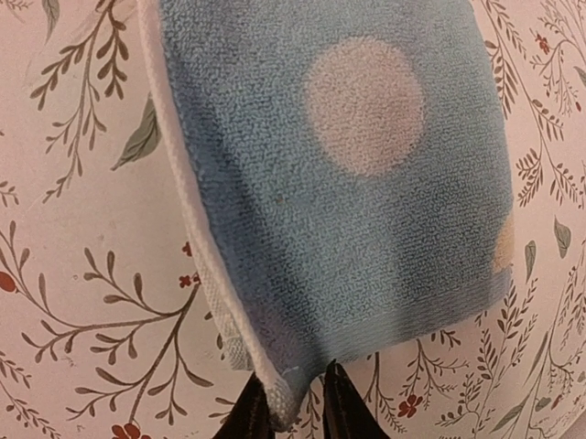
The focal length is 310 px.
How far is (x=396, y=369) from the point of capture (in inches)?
4.64

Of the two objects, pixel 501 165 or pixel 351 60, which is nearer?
pixel 351 60

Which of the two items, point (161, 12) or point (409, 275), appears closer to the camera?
point (161, 12)

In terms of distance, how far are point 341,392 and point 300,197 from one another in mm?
57

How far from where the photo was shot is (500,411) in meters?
0.15

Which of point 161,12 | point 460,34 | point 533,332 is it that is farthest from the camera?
point 533,332

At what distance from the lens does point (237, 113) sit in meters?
0.09

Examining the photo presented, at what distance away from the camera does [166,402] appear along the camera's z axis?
3.78 inches

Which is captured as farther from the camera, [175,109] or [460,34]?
[460,34]

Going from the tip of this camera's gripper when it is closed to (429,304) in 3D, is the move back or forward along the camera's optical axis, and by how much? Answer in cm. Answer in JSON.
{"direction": "forward", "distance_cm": 1.9}

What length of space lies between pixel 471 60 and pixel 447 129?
0.120ft

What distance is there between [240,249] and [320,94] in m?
0.05

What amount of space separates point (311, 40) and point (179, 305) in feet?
0.31

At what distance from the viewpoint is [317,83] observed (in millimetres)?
89

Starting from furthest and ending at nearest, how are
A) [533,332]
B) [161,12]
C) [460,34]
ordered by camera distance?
1. [533,332]
2. [460,34]
3. [161,12]

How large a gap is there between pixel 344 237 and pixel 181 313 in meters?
0.06

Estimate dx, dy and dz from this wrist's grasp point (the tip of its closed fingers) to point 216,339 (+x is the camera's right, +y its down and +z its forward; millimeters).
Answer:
(-28, -11, 5)

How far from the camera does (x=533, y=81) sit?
122mm

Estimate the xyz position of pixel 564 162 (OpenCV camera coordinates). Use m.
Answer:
(0.159, -0.032, 0.134)

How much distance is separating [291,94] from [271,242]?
0.04 meters

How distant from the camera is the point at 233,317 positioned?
0.10m

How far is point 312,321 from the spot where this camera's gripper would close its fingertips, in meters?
0.02

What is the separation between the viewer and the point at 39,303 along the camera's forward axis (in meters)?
0.08

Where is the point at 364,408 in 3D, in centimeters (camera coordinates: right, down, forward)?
(1.7, 4.7, 6.5)

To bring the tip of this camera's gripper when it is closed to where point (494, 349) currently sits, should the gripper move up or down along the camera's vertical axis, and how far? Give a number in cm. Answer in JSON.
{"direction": "down", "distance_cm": 1.9}

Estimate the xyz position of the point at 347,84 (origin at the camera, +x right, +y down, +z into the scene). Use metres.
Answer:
(0.017, -0.042, 0.091)

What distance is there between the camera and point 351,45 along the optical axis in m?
0.09
